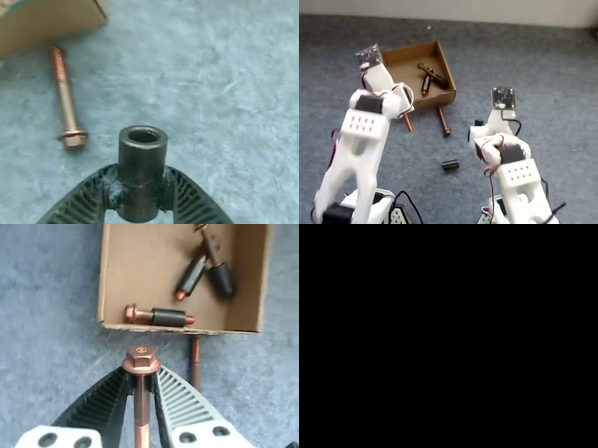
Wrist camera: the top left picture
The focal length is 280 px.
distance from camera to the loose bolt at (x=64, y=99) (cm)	19.6
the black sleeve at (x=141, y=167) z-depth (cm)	10.0
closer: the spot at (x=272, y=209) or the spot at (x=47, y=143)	spot at (x=272, y=209)
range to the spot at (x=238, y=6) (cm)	19.5
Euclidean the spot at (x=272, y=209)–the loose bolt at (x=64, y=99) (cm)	15.2
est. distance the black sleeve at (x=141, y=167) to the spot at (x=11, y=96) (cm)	15.4
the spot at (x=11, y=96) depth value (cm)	21.4
